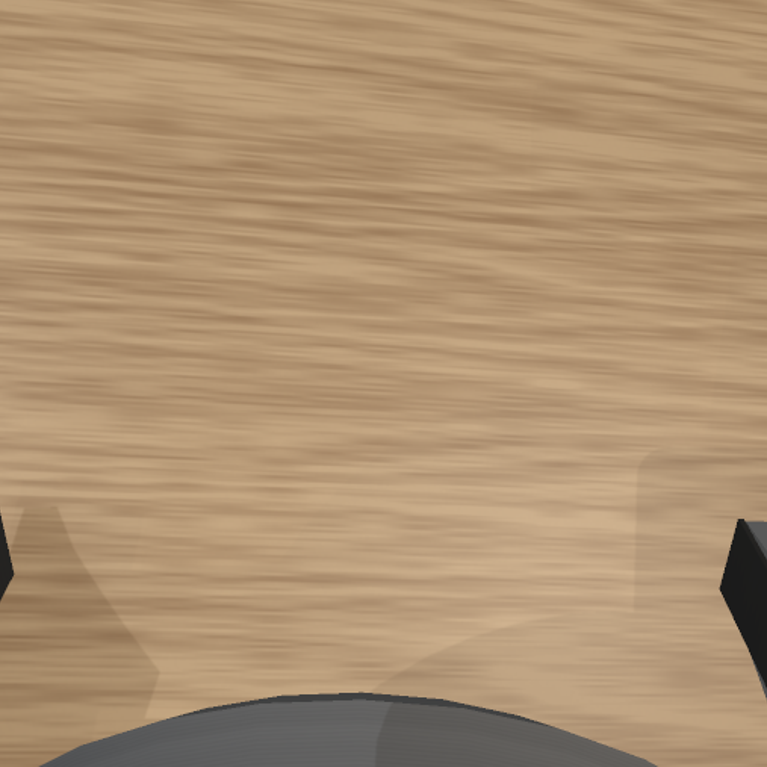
Measured left/right from the fingertips, the point at (15,487) sits 52 mm left.
Measured left/right from the fingertips, the point at (658,79) sits 50 mm right.
Measured left/right from the fingertips, the point at (536,43) sits 28 mm right.
On the wrist cam picture, the point at (536,43) is away from where the fingers aim, vertically, by 56 mm up.
